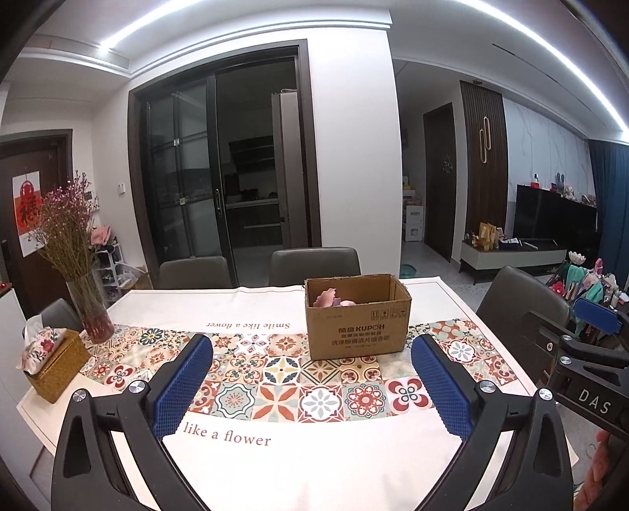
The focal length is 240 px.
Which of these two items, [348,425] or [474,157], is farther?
[474,157]

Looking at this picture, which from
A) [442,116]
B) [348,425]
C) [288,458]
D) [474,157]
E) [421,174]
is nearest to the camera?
[288,458]

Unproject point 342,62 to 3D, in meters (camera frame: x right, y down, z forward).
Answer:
(0.216, -1.432, 1.229)

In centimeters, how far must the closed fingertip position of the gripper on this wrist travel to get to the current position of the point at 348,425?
36.6

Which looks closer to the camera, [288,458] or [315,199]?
[288,458]

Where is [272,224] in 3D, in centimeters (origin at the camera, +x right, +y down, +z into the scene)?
(-61.2, -66.4, 368.0)

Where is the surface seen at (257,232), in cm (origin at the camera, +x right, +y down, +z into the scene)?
(-85.1, -54.5, 372.5)

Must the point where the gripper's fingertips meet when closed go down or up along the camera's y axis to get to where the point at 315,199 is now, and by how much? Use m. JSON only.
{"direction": "up", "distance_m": 0.504}

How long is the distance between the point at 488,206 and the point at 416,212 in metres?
1.40

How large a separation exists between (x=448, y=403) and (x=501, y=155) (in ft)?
10.68

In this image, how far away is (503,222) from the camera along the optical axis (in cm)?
231.8

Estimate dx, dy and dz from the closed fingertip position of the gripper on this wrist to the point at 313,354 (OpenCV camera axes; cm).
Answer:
(0.5, 17.0, 41.5)

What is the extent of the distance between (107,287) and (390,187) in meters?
2.60

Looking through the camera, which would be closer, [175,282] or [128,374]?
[128,374]

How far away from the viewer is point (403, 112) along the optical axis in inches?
134.19

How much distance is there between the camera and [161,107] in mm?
1416

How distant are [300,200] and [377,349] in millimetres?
1426

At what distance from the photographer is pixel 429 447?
0.30 m

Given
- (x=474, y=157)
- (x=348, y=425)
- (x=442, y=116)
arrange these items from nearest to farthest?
(x=348, y=425) < (x=474, y=157) < (x=442, y=116)

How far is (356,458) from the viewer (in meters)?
0.31

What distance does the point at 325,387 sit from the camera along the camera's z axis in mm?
476

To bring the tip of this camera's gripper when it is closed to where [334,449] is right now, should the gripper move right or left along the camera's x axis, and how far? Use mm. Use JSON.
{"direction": "right", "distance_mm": 40}

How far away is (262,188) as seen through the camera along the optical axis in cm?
377.4

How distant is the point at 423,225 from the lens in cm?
363.8

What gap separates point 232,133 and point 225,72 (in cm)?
210.5

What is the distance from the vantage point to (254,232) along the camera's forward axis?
372.8 cm

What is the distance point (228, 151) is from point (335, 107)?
264.7 centimetres
